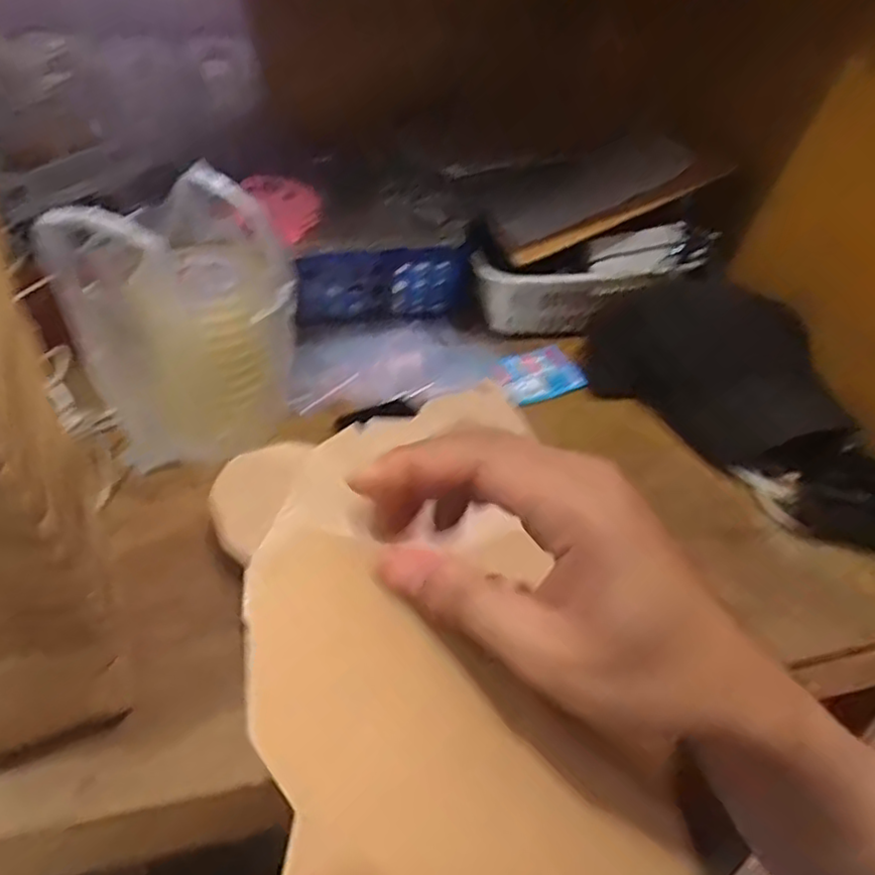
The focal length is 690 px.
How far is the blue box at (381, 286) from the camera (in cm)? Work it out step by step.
Opposite edges: (296, 290), (466, 280)
Real span ~ 18.2 cm
Span in pixels = sqrt((466 - 296)**2 + (290 - 280)**2) = 170 px
Distance = focal length * real span / span in pixels = 690 * 18.2 / 170 = 73.9 cm
